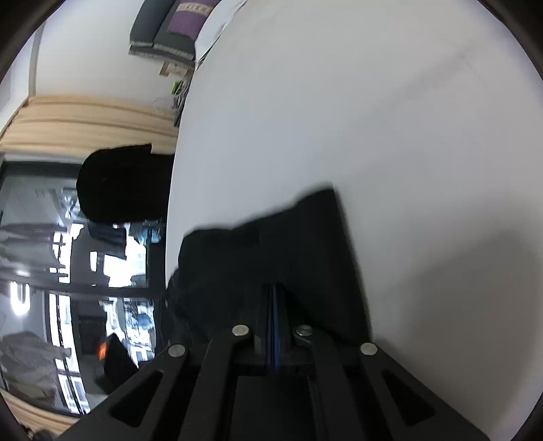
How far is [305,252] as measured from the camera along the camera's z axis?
11.3 centimetres

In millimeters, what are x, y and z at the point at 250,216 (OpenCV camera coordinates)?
(-16, -14, 179)

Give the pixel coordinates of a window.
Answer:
(68, 271)

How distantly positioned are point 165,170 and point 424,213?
138.1cm

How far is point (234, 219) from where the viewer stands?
0.202 m

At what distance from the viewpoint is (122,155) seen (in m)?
0.998

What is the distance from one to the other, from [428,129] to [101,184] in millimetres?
1426

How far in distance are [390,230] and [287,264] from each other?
63 mm

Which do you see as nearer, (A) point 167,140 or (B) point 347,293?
(B) point 347,293

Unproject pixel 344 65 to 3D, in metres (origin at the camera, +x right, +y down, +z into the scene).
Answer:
(0.052, -0.115, 0.101)

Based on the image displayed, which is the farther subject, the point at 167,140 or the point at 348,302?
the point at 167,140

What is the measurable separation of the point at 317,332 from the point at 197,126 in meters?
0.473

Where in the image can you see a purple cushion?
(183, 20)

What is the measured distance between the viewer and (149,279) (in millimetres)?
1195

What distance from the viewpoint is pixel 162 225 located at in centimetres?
141.1

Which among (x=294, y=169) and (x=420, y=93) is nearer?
(x=420, y=93)

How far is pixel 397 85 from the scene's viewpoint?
7.3 centimetres

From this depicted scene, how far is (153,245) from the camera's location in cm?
132.5

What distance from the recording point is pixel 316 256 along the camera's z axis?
0.107 meters
